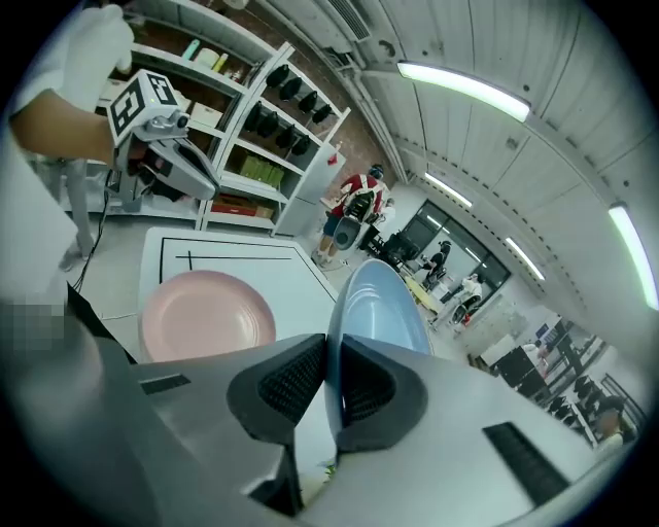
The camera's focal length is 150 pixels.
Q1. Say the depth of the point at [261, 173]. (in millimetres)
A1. 1732 mm.

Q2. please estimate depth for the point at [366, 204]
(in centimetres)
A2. 194.7 cm.

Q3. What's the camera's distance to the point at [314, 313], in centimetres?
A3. 47.1 cm.

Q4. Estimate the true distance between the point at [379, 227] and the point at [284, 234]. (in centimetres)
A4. 268.8 cm.

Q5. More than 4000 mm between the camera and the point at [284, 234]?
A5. Nope.

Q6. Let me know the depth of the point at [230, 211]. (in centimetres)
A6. 169.4 cm.

